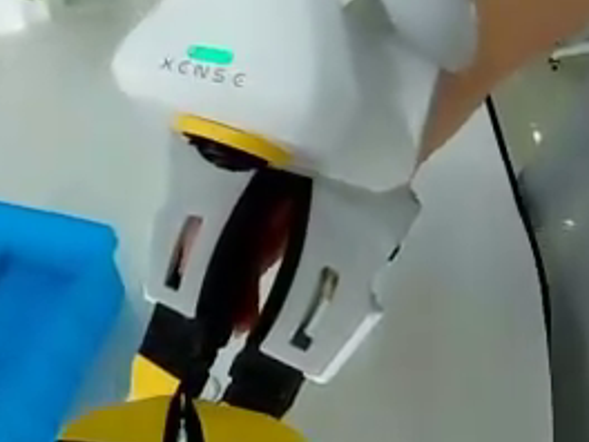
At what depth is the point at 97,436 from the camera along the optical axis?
0.082 m

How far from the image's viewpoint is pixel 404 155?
0.403 feet

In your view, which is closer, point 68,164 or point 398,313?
point 398,313

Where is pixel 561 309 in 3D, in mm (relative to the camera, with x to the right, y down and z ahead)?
(176, 60, 273)

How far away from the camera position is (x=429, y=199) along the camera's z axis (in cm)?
33.8

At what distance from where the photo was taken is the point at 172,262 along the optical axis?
0.171 m

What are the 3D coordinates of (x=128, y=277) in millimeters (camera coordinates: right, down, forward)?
(-105, 38, 291)

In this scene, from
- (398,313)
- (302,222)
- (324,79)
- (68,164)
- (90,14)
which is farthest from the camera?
(90,14)

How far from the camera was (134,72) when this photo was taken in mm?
103

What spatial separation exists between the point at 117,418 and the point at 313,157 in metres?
0.075

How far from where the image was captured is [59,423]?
0.219 meters

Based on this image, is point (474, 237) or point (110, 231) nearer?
point (110, 231)

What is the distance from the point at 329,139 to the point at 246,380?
0.095 m

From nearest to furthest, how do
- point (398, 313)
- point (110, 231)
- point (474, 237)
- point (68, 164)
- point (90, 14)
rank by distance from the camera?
1. point (110, 231)
2. point (398, 313)
3. point (474, 237)
4. point (68, 164)
5. point (90, 14)

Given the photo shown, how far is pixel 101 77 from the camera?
1.497ft

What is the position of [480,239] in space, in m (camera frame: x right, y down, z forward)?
(0.130, 0.015, 0.314)

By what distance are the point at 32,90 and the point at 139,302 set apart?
0.314 metres

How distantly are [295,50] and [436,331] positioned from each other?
8.49 inches

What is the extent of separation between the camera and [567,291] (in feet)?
0.920

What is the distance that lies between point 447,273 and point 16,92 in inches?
18.11

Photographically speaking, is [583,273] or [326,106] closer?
[326,106]

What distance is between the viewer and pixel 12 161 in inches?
14.39

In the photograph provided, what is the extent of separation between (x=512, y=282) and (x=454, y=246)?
0.048m
